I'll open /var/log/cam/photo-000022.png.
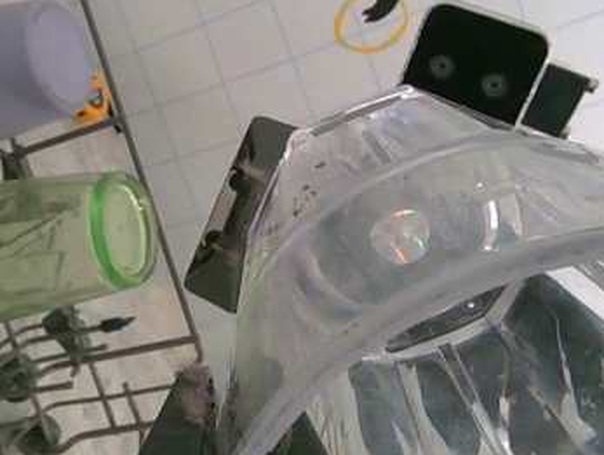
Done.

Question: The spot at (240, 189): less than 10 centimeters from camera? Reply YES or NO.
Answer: NO

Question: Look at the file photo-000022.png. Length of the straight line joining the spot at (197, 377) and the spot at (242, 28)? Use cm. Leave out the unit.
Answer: 71.1

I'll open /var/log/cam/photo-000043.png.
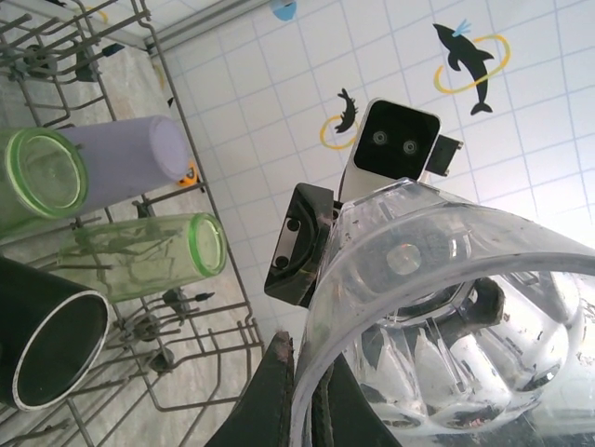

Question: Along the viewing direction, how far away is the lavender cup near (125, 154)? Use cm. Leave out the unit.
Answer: 31.1

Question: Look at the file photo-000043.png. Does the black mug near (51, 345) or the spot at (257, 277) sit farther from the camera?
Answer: spot at (257, 277)

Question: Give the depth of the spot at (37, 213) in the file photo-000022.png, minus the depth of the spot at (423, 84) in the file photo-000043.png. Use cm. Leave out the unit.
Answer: -36.1

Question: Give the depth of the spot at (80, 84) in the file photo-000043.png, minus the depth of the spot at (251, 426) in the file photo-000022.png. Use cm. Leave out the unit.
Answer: 41.3

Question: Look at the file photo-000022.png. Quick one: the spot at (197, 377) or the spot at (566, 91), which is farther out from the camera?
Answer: spot at (566, 91)

